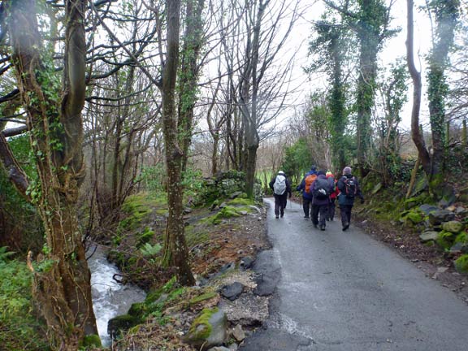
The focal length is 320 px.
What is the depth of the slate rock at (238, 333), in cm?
438.3
